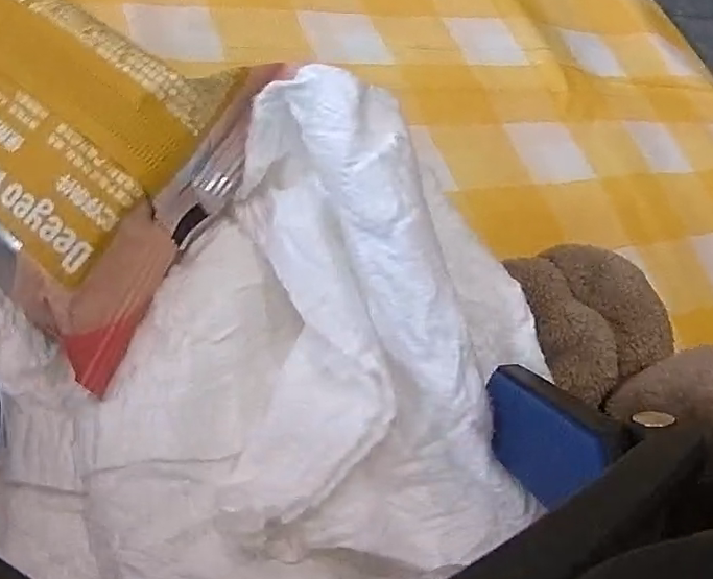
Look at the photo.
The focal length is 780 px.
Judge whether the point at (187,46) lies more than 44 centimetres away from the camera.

No.

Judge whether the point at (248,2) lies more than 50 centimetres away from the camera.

No.

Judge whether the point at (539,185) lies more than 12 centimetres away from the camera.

Yes.

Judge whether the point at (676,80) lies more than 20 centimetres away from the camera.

Yes.

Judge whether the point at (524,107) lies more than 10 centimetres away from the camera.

Yes.

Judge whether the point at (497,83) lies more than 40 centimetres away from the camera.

No.

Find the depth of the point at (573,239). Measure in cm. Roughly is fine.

24 centimetres.

